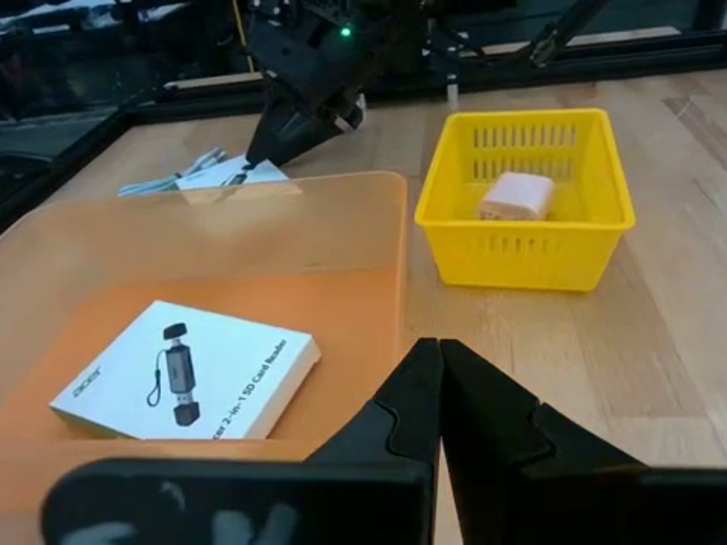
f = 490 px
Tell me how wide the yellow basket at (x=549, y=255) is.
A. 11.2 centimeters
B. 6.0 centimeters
A. 11.2 centimeters
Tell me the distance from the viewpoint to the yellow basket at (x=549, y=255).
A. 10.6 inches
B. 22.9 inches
A. 10.6 inches
